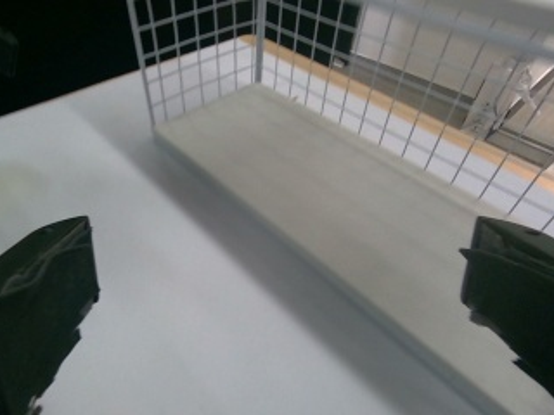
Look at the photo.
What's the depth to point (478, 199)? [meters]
Approximately 0.337 meters.
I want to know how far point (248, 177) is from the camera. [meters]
The depth is 0.341 meters.
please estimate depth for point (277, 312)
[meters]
Point (277, 312) sits about 0.269 meters away.
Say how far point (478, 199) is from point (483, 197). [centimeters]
About 2.6 centimeters apart.
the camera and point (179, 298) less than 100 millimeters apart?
No.
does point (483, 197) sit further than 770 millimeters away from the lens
No.
